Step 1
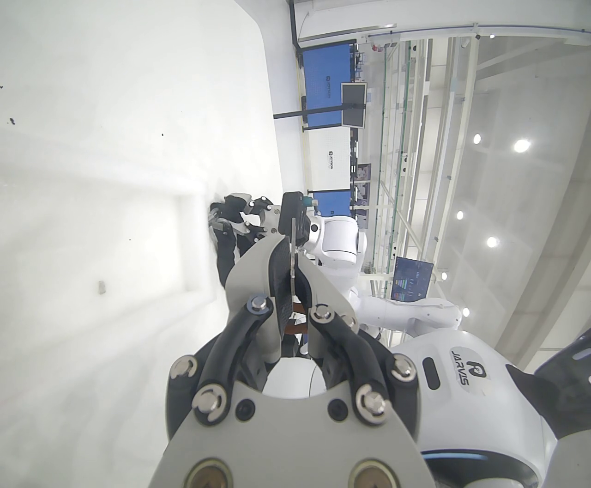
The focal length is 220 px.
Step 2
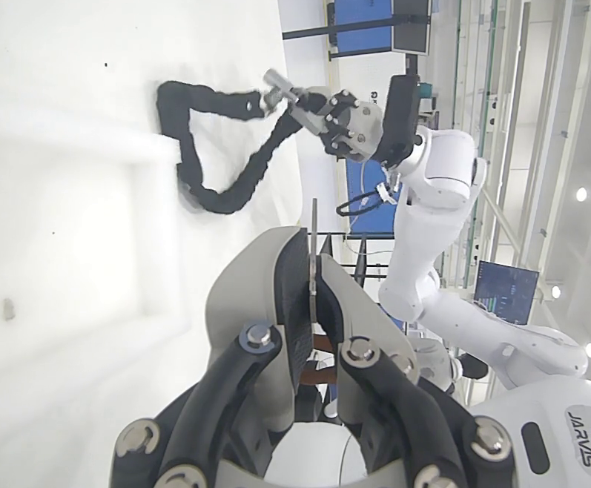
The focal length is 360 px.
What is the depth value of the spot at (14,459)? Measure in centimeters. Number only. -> 20.3
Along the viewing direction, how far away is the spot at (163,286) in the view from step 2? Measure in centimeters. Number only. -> 28.9
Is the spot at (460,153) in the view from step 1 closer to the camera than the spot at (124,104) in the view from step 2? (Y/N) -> N
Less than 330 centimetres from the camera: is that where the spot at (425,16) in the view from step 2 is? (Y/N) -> Y
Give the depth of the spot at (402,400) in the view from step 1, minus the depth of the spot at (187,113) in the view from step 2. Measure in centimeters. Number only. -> -30.0
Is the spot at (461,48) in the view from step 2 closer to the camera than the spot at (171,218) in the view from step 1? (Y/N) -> N
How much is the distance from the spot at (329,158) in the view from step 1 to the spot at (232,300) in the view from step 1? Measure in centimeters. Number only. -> 433.1
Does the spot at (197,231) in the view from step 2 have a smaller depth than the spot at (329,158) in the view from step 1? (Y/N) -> Y
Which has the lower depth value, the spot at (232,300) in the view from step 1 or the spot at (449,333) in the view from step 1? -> spot at (232,300) in the view from step 1
